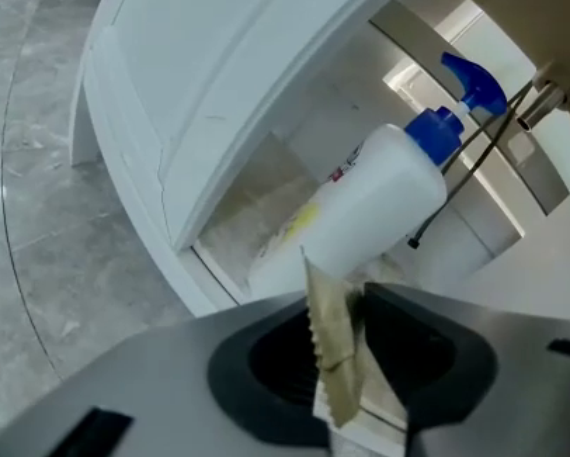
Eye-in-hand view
The segment joining the white spray bottle at 362,206 and the spot at pixel 337,231 has a length of 0.7 inches.
Between the spot at pixel 159,116 and the spot at pixel 454,141, the more distant from the lens is the spot at pixel 159,116.
Measured from the camera, the white spray bottle at 362,206 is 3.5 inches away.
The distance from the camera to the spot at pixel 204,197 is 4.7 inches.
The depth offset of the spot at pixel 392,38 relative to the spot at pixel 209,180 is 7.9 inches.
The segment joining the spot at pixel 209,180 and the spot at pixel 159,116 has a length of 2.4 inches.
The picture puts the spot at pixel 487,182 at a depth of 14.3 inches.
